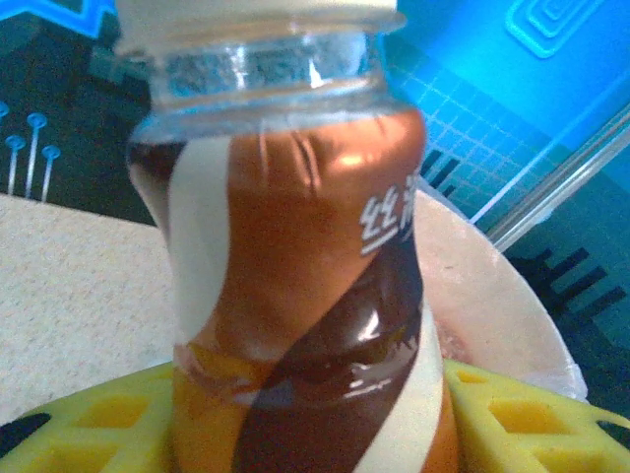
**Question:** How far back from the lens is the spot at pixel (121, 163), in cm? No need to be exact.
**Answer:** The camera is 51 centimeters from the spot at pixel (121, 163).

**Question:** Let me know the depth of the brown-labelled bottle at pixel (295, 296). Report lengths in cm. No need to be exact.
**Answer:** I'd estimate 5 centimeters.

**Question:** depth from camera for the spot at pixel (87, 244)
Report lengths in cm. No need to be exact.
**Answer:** Its depth is about 51 centimeters.

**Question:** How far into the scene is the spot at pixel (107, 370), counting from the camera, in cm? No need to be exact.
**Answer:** Somewhere near 42 centimeters.

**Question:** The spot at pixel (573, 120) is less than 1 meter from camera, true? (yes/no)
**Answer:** yes

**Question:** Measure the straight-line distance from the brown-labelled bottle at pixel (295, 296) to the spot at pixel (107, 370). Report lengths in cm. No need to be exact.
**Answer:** Close to 45 centimeters.

